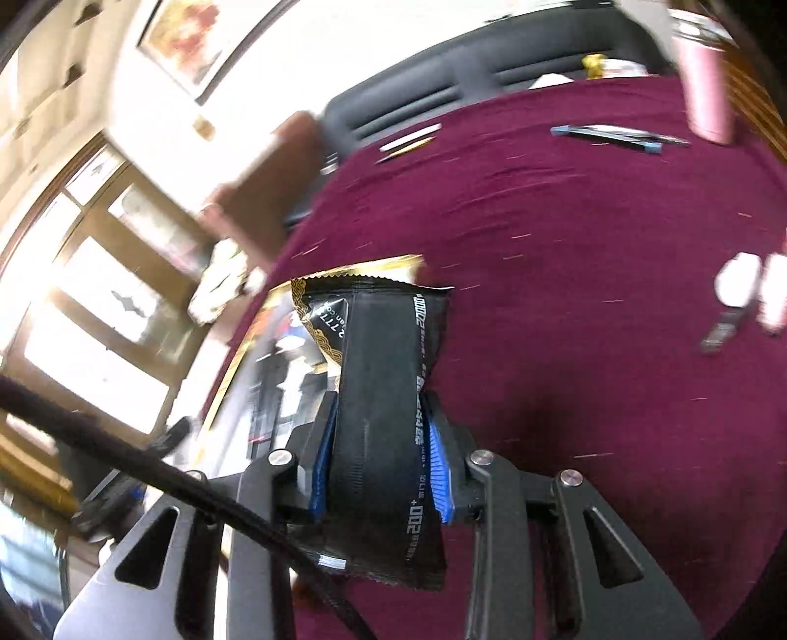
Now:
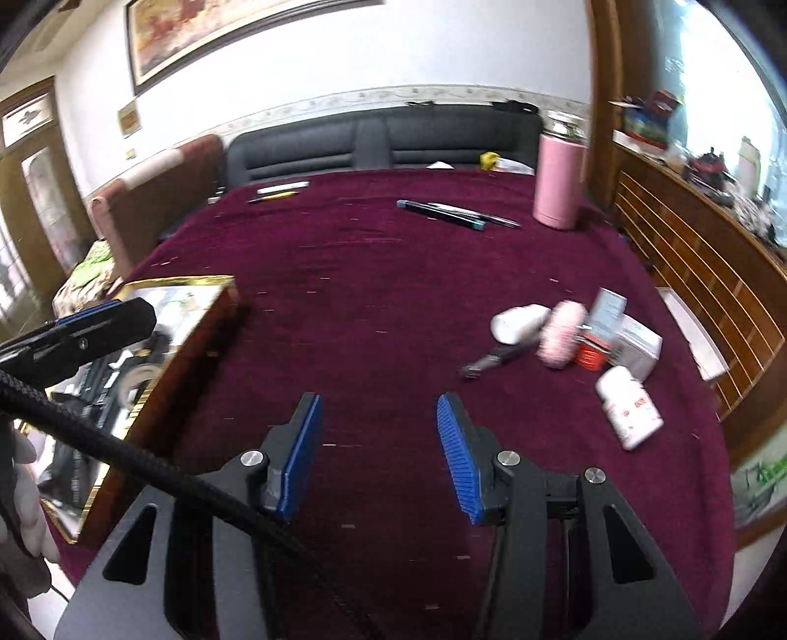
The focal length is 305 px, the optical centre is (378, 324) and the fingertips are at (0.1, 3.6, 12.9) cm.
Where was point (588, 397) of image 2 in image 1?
out of view
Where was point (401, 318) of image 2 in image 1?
[621, 280]
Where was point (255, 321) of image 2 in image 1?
[461, 303]
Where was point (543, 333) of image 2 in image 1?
[760, 292]
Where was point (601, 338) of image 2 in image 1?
out of view
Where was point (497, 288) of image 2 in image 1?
[701, 230]
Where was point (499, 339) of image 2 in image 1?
[725, 301]
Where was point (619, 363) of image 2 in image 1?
out of view
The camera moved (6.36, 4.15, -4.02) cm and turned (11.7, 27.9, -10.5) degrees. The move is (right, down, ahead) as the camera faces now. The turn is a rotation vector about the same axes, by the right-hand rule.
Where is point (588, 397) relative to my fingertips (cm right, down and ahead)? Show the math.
Same point in image 1: out of view, so can't triangulate
Estimated depth ≈ 19.6 cm
Right of the camera ≈ 16.8 cm
Down from the camera ≈ 5.9 cm
Offset = (right, down, depth) - fingertips = (16.8, 5.9, 19.6) - (0.1, 3.6, 12.9) = (16.7, 2.3, 6.7) cm
Is that point where the fingertips would close? no
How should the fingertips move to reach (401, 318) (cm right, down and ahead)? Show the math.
Same point in image 1: (621, 280)
Lens distortion: large, but it mostly cancels out here
Without the rotation = (621, 280) rotated by (-11.7, -27.9, 10.5) degrees = (434, 370)
Shift in y = 370 - 318 = 52 px
Pixels from centre = 370 - 324 = 46 px
Depth = (focal length × move down - pixels from centre × move ahead) / shift = (305 × 4.15 - 46 × (-4.02)) / 52 = (1265.75 - (-184.92)) / 52 = 1450.67 / 52 = 27.9 cm
Right of the camera = (x - centre x) × depth / focal length = (401 - 378) × 27.9 / 305 = 2.1 cm
Down from the camera = (y - centre y) × depth / focal length = (318 - 324) × 27.9 / 305 = -0.5 cm
Offset = (right, down, depth) - fingertips = (2.1, -0.5, 27.9) - (0.1, 3.6, 12.9) = (2.0, -4.1, 15.0) cm
Is that point where the fingertips would close? no
